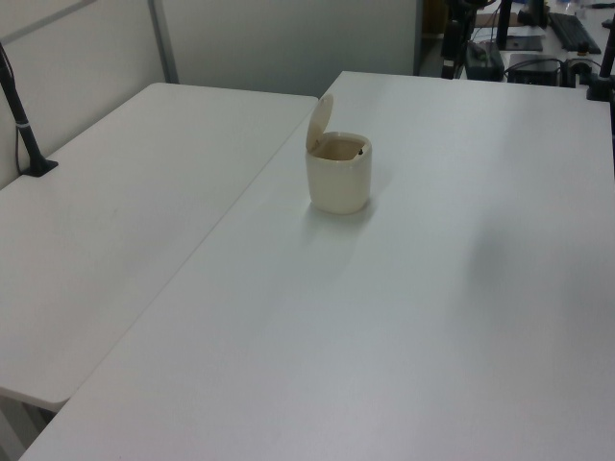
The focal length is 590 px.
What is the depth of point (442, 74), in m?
1.02
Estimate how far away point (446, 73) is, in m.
1.01
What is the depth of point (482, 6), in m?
0.96
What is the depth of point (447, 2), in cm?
97.1
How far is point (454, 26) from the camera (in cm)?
95.0
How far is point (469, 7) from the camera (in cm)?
95.6
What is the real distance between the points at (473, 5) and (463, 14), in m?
0.02
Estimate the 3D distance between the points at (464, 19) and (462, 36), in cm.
3.6
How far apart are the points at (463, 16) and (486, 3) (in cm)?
4.5
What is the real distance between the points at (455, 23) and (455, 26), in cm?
0.4
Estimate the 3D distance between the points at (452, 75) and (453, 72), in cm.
0.5
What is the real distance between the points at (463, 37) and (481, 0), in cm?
6.3
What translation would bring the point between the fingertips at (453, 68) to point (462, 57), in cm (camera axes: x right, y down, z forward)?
2.4, -2.8, 2.5
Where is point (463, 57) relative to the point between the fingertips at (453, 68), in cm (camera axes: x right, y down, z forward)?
2.6, -2.8, 2.4
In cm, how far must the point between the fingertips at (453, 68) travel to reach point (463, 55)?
4.6
